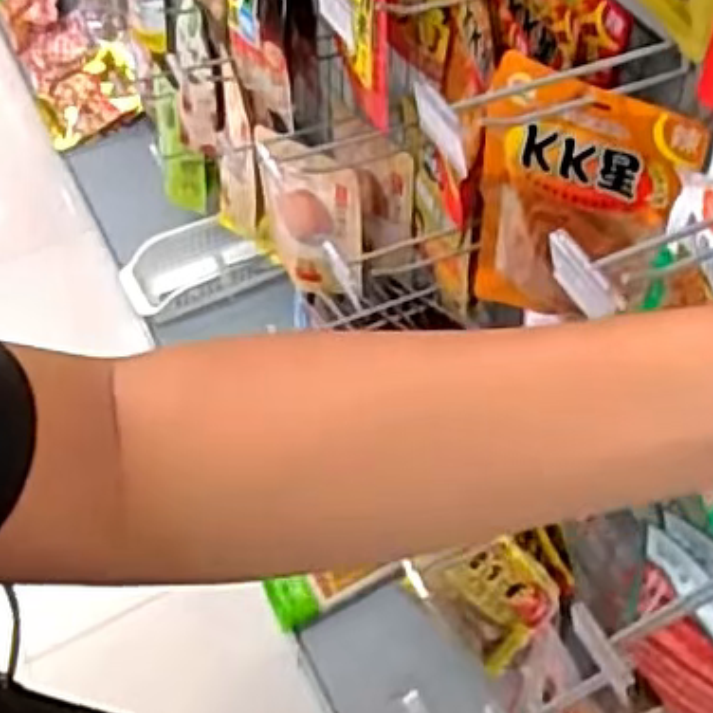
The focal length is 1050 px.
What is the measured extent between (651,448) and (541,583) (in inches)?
36.37

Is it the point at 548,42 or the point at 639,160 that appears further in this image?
the point at 548,42

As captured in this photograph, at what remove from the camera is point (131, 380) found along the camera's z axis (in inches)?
14.88

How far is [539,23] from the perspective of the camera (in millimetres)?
856

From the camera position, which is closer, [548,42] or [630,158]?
[630,158]

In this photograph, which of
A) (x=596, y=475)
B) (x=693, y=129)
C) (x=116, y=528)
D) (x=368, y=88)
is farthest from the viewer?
(x=368, y=88)

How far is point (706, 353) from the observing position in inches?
11.25

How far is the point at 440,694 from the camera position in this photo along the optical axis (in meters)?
1.440

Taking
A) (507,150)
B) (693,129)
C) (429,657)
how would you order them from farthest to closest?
(429,657)
(507,150)
(693,129)

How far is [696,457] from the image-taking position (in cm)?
29.7

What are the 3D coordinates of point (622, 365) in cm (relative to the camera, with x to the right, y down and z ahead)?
(7.7, 0.2, 30.4)

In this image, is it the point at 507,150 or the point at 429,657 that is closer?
the point at 507,150

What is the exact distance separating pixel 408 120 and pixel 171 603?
81.5 centimetres

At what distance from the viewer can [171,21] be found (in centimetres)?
146.7

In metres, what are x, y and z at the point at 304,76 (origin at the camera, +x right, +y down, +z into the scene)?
(-0.065, -0.345, 1.267)

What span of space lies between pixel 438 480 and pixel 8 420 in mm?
135

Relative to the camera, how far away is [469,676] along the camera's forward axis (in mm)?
1424

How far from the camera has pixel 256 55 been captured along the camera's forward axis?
1.169 m

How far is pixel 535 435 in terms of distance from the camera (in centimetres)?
32.4

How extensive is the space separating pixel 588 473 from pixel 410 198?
0.996 m

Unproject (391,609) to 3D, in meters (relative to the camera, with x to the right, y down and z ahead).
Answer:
(0.051, 0.336, 1.509)

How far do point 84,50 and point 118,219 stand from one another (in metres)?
0.428

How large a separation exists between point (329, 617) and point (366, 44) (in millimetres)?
867
